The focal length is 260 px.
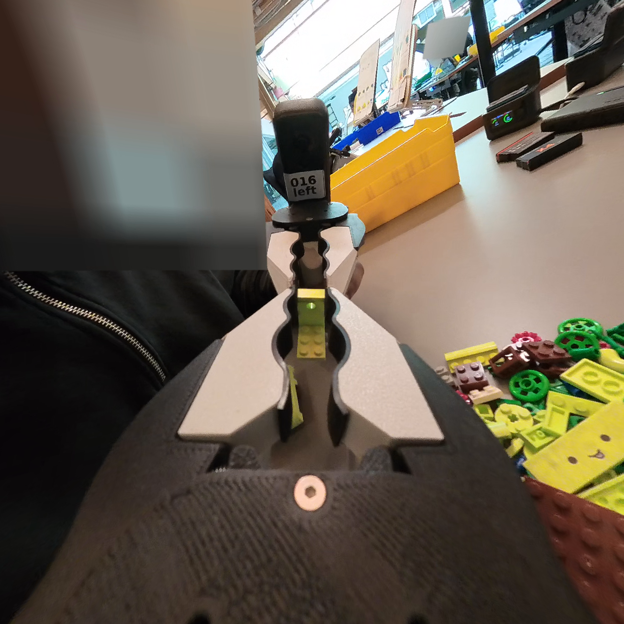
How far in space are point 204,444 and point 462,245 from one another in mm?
322

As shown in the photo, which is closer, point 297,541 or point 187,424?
point 297,541

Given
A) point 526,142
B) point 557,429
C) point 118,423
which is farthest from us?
point 526,142

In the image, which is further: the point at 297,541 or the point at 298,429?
the point at 298,429

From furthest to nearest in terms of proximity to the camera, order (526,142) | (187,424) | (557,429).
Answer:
(526,142) > (557,429) > (187,424)

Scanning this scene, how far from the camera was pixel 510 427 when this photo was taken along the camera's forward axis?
0.438 feet

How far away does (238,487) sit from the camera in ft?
0.17

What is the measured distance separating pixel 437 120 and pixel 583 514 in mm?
517

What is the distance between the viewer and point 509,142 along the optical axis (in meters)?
0.46

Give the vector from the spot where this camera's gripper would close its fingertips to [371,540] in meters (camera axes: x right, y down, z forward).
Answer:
(0.010, 0.053, -0.109)

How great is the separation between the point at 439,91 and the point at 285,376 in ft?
16.63

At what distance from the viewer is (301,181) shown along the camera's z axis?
24.8 centimetres

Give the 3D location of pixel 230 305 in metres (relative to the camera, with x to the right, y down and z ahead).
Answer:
(-0.103, -0.008, 0.331)

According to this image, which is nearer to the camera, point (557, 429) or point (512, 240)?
point (557, 429)

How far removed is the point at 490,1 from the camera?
383.1 cm

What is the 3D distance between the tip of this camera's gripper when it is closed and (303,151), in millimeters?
143

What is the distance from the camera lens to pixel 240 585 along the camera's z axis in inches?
1.56

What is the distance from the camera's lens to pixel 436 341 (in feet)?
0.70

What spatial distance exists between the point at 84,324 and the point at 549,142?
556 mm

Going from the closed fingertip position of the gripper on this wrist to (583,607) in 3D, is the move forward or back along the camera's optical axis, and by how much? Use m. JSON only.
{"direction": "back", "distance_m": 0.112}

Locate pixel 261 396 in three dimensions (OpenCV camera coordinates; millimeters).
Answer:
(-14, 24, 73)

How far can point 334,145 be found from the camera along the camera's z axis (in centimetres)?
202.0

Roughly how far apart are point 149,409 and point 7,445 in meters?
0.14

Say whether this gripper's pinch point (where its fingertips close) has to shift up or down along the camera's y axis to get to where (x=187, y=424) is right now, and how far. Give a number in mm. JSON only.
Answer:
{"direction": "down", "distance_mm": 43}

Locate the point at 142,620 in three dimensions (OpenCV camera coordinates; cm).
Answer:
(-2.4, 4.3, 3.7)

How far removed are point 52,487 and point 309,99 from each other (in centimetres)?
30.4

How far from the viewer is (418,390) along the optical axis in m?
0.07
